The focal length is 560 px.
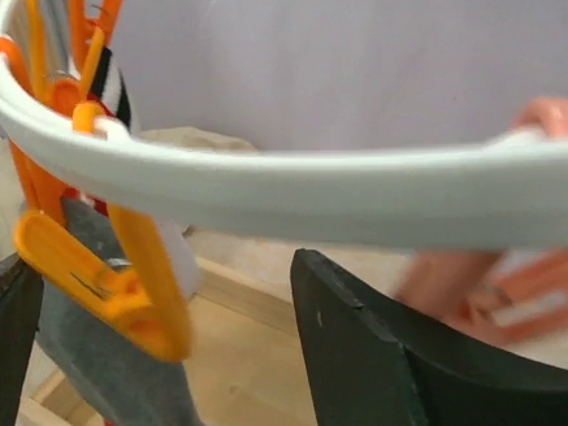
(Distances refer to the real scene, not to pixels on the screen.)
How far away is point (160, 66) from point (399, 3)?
1.155 feet

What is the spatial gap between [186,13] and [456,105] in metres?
0.345

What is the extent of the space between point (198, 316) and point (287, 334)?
98 millimetres

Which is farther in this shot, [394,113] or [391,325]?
[394,113]

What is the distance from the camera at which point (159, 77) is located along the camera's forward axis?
779 millimetres

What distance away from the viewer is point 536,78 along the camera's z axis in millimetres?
542

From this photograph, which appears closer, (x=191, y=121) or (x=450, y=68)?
(x=450, y=68)

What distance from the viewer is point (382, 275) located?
0.663 meters

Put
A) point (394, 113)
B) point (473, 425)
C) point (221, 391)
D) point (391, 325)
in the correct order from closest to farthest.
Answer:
point (473, 425)
point (391, 325)
point (221, 391)
point (394, 113)

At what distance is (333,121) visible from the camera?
676 mm

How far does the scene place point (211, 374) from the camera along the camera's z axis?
0.552m

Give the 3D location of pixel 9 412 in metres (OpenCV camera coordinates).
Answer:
(-0.059, 0.043, 0.115)

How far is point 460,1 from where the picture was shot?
53.5cm

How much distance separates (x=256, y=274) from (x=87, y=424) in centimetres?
25.0

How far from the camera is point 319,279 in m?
0.129

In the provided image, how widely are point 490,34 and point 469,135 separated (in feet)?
0.346

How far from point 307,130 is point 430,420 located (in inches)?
25.14

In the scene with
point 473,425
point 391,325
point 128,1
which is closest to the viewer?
point 473,425

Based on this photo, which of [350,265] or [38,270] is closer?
[38,270]

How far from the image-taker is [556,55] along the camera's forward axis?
52.3 cm

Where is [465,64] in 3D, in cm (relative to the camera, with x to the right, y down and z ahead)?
(17.0, -14.3, 56.5)

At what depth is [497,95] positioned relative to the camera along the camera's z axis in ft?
1.862

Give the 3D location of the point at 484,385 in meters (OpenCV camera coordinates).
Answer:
(0.021, 0.019, 0.067)
